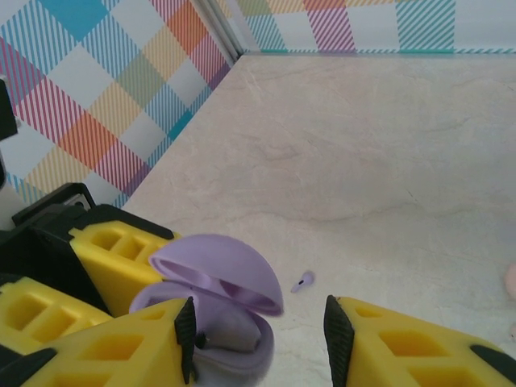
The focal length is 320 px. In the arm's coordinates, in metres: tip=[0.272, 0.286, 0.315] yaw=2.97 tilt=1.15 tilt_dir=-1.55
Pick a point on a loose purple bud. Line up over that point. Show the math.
Loose purple bud: pixel (302, 280)
Spot straight below the gripper: (271, 322)
Gap right in the picture ~ -0.069 m, ignoring height (the point only appears right of the landing spot because of the viewpoint)
Gap up in the picture ~ 0.132 m
Picture right, in the arm's axes = (cos(yaw), sin(yaw)) = (cos(2.97), sin(2.97)) = (-0.985, 0.171)
Picture up, in the arm's axes = (-sin(yaw), cos(yaw)) = (-0.171, -0.985)
Move = gap right * picture right + gap up * picture up = -0.069 * (-0.985, 0.171) + 0.132 * (-0.171, -0.985) = (0.045, -0.142) m
Target = tip + move = (0.272, 0.286) + (0.045, -0.142) = (0.317, 0.144) m
Length of the move = sqrt(0.045**2 + (-0.142)**2) = 0.149 m
Lined up before the move (within 0.02 m)? 0.149 >= 0.02, so no
